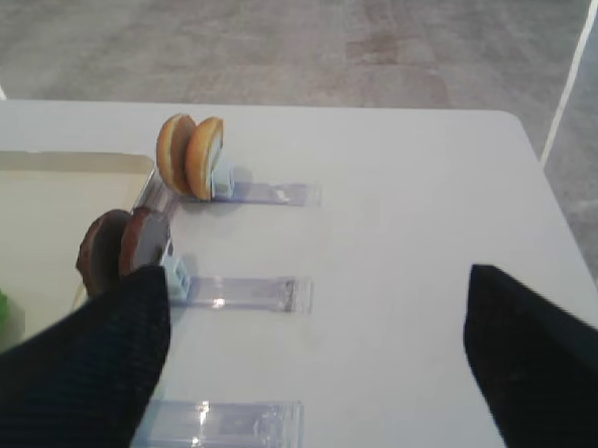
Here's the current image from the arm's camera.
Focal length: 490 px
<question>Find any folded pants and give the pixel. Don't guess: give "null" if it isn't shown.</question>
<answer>null</answer>
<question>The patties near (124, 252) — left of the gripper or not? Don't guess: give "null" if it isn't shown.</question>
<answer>Yes.</answer>
